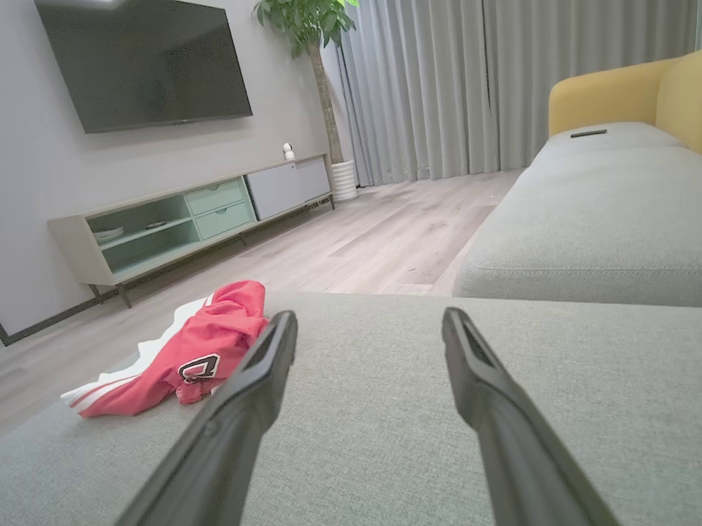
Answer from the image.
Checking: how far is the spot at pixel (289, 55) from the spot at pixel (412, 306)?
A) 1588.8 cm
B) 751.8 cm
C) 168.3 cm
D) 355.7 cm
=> D
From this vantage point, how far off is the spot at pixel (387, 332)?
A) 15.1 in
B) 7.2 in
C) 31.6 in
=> A
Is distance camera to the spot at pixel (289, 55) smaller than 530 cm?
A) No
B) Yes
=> B
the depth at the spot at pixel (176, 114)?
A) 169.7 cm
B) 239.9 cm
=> B
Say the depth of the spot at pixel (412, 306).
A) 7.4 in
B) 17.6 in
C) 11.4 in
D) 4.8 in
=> B
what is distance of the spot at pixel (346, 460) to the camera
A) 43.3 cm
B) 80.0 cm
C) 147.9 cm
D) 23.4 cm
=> D
